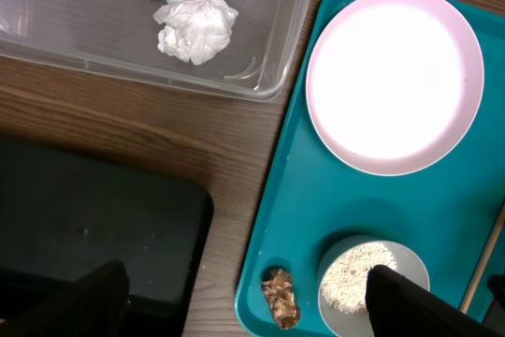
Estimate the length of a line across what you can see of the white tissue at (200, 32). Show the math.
True size ≈ 7.1 cm
Opposite edges: (159, 32), (231, 32)
Size in the image = 231 - 159 = 72 px
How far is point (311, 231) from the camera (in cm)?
35.3
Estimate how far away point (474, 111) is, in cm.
31.8
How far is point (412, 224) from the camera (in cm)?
35.7
